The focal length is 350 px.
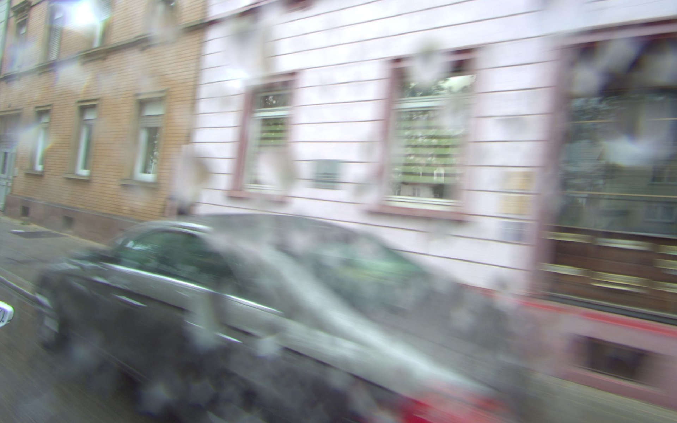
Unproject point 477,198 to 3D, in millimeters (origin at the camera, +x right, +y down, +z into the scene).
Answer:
(1627, -260, 4129)

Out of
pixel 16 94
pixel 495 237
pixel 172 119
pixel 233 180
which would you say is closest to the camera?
pixel 495 237

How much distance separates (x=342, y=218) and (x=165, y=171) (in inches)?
175

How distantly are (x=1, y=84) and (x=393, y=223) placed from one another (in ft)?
53.4

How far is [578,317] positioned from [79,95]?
12037 millimetres

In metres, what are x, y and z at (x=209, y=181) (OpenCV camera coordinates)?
(-2.45, -0.72, 6.56)

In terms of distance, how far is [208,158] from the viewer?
6642mm

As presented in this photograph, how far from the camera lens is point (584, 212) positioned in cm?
582

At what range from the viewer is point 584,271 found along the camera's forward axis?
146 inches

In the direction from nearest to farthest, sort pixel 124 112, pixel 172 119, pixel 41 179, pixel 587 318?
pixel 587 318
pixel 172 119
pixel 124 112
pixel 41 179

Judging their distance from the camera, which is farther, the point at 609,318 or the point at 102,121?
the point at 102,121

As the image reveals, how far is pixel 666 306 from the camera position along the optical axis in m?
3.36

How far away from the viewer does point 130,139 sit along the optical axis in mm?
8115

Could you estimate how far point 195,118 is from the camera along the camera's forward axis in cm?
689

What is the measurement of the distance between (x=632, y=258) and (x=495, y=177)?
60.0 inches

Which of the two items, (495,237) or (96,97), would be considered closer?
(495,237)

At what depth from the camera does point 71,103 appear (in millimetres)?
9807

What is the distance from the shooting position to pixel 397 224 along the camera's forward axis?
4.61 metres

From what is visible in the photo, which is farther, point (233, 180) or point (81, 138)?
point (81, 138)

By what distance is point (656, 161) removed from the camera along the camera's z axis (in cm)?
721

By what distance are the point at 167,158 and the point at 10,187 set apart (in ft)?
31.6

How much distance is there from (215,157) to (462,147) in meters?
4.44

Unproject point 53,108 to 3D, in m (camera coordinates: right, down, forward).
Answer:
(-8.62, -3.26, 10.47)
